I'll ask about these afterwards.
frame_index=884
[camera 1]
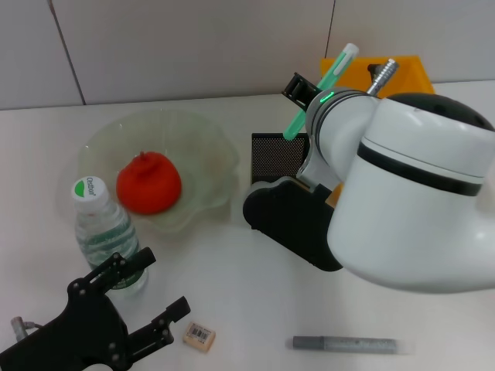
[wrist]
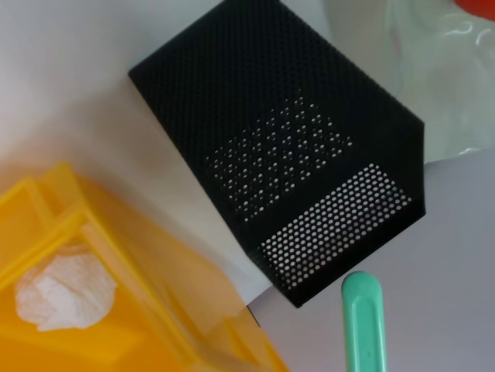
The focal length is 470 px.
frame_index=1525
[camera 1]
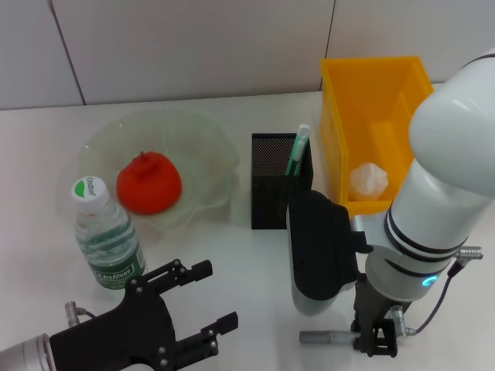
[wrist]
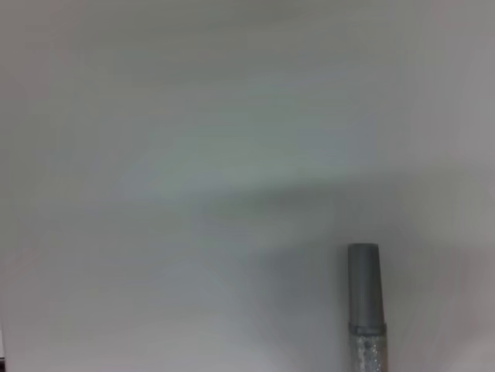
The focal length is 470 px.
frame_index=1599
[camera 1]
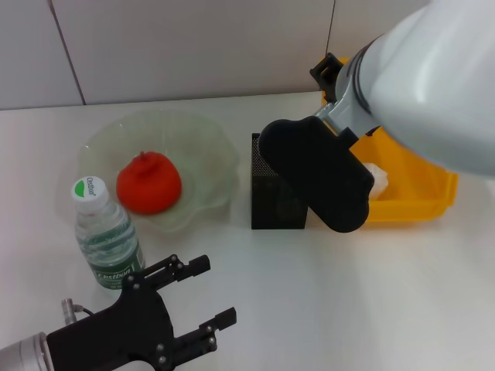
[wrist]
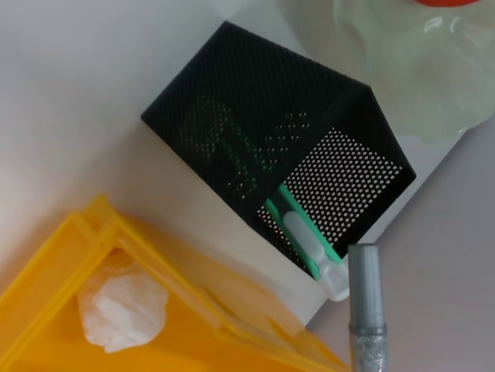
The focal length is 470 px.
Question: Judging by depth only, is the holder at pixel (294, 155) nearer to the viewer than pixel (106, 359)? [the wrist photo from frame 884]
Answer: yes

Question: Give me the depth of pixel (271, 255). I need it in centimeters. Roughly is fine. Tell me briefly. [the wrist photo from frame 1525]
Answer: Approximately 18 cm.

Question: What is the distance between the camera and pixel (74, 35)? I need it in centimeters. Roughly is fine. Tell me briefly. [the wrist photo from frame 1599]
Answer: Close to 22 cm.

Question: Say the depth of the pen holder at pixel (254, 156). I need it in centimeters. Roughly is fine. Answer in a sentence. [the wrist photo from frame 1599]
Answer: I'd say 19 cm.

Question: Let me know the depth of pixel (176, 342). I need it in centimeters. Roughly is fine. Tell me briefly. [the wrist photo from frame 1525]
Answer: 18 cm from the camera.

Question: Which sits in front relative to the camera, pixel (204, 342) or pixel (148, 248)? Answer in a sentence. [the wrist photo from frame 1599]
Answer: That's pixel (148, 248).

